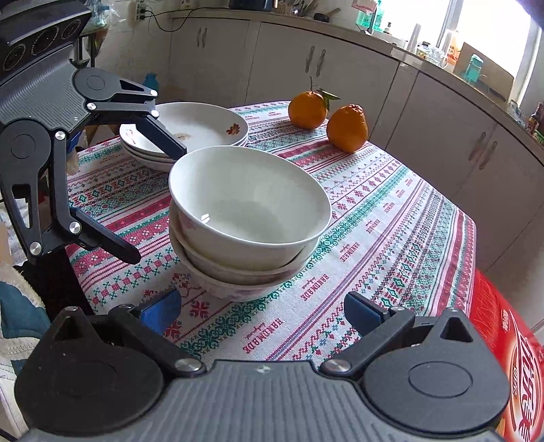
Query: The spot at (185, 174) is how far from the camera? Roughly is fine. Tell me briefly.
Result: Maybe 17 centimeters.
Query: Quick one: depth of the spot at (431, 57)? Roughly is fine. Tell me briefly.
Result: Looks like 72 centimeters.
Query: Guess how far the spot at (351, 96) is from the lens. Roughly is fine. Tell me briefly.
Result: I'd estimate 95 centimeters.
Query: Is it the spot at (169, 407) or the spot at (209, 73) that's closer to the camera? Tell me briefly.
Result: It looks like the spot at (169, 407) is nearer.
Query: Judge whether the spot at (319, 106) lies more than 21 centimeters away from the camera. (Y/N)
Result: Y.
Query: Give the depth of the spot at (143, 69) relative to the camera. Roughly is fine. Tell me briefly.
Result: 140 centimeters or so.
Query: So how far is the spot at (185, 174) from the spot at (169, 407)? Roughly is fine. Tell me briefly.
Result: Just about 15 centimeters.
